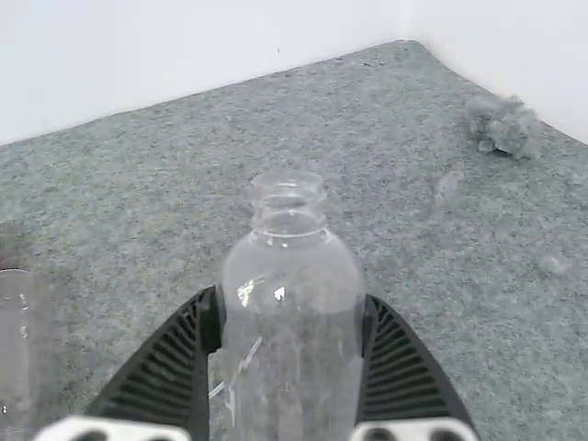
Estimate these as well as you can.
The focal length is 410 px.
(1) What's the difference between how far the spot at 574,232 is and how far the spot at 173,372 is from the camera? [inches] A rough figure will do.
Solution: It's 8 inches deeper.
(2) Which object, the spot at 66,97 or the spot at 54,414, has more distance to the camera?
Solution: The spot at 66,97 is further.
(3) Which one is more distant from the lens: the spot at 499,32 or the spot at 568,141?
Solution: The spot at 499,32, I'd say.
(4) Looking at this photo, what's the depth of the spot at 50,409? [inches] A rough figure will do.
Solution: About 9 inches.
